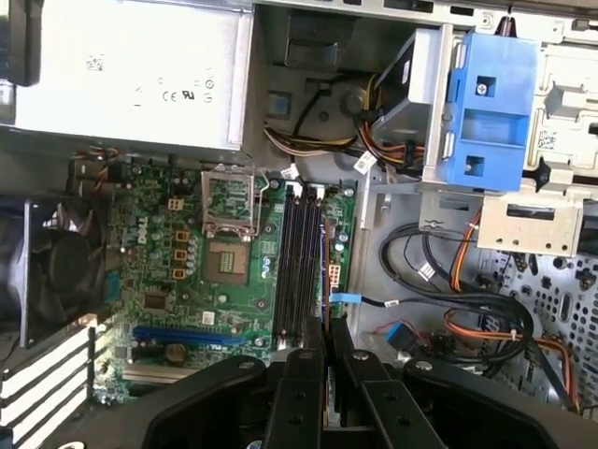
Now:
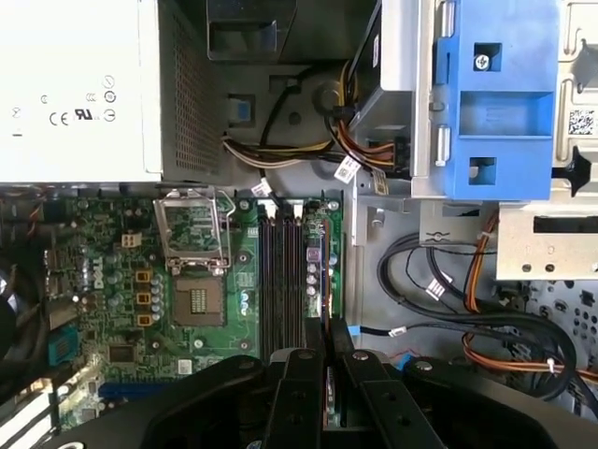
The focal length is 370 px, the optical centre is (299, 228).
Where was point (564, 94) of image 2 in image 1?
[537, 118]
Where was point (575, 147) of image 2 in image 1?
[541, 157]
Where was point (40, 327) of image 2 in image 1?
[100, 267]
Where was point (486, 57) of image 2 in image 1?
[484, 86]
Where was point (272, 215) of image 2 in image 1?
[298, 194]
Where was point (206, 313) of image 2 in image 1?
[232, 273]
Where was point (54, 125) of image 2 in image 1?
[165, 101]
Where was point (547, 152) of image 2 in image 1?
[520, 158]
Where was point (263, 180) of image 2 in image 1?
[293, 165]
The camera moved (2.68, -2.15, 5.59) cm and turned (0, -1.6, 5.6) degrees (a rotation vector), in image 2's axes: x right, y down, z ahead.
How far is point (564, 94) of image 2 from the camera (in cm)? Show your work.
Same point in image 1: (537, 118)
Lens distortion: small
Without the rotation = (537, 118) rotated by (0, 1.6, -5.6) degrees = (540, 92)
Disparity in x = 540 - 564 = -24 px
Pixels from centre = 540 - 299 = 241 px
Depth = (focal length × move right - pixels from centre × move ahead) / disparity = (370 × 2.68 - 241 × 5.59) / (-24) = (991.6 - 1347.19) / (-24) = -355.59 / (-24) = 14.8 cm
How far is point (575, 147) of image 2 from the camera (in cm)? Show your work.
Same point in image 1: (541, 157)
Lens distortion: small
Without the rotation = (541, 157) rotated by (0, 1.6, -5.6) degrees = (548, 131)
Disparity in x = 548 - 575 = -27 px
Pixels from centre = 548 - 299 = 249 px
Depth = (focal length × move right - pixels from centre × move ahead) / disparity = (370 × 2.68 - 249 × 5.59) / (-27) = (991.6 - 1391.91) / (-27) = -400.31 / (-27) = 14.8 cm
